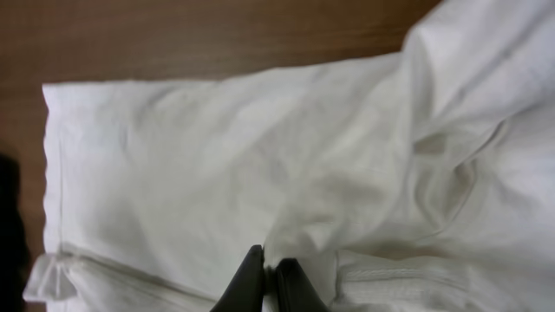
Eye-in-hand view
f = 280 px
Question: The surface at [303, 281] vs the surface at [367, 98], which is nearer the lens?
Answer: surface at [303, 281]

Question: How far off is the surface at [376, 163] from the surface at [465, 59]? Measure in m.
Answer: 0.07

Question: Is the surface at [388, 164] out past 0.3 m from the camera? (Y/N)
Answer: N

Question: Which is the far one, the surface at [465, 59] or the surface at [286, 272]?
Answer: surface at [465, 59]

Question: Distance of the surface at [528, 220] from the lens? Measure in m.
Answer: 0.15

